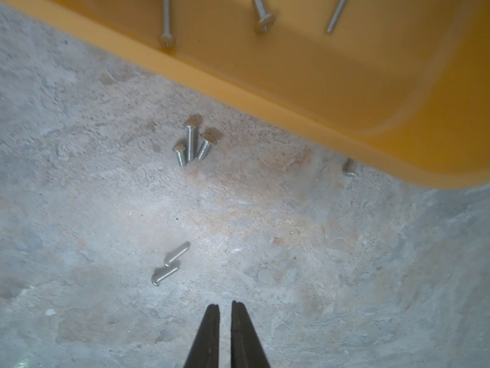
How big is the sideways gap from the hand to the yellow plastic tub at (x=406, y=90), and which way? Answer in a sentence.
To be in line with the yellow plastic tub, the fingertips should slide 114 millimetres right.
quick check: the stray screw at (x=179, y=148) left or right of the tool tip
Answer in a sentence.
To line up with the stray screw at (x=179, y=148), the gripper must shift left.
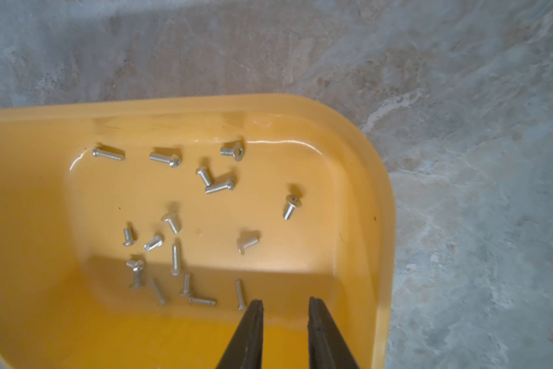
How big is the sideways gap from the hand to the screw at (x=173, y=160), and which way? Answer in a sentence.
To be in line with the screw at (x=173, y=160), the fingertips should slide 82 millimetres left.
quick check: the shallow yellow plastic storage box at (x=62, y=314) left or right of the tool tip
Answer in a sentence.
To line up with the shallow yellow plastic storage box, the gripper must shift left.
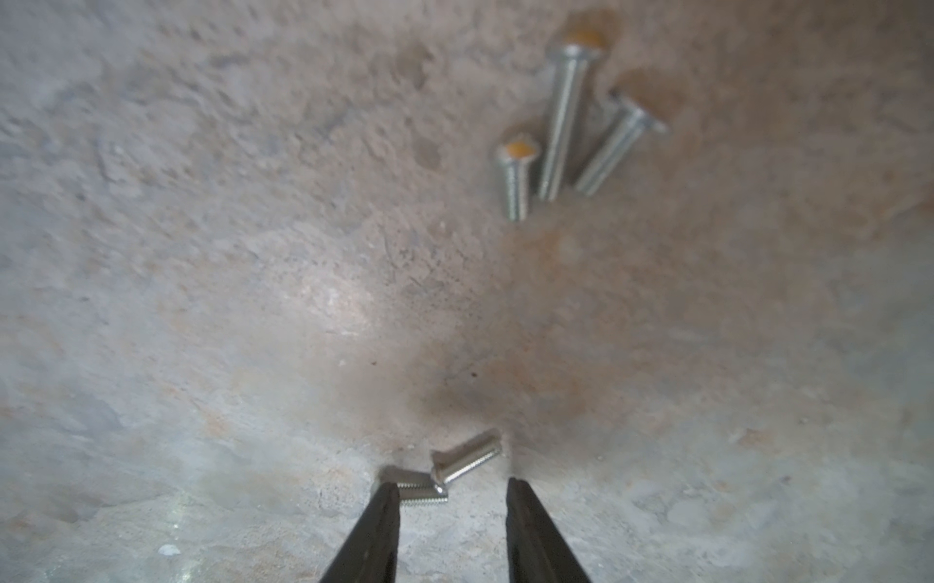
How big is the sideways gap from the hand to the stray screw at (x=637, y=120), and which way? Answer in a sentence.
To be in line with the stray screw at (x=637, y=120), the fingertips should slide 32 millimetres right.
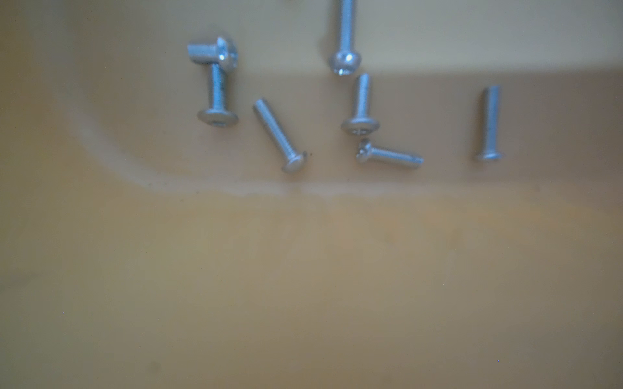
How big is the sideways gap from the hand to the screw at (x=295, y=158), and which way? Answer in a sentence.
To be in line with the screw at (x=295, y=158), the fingertips should slide 4 millimetres left.
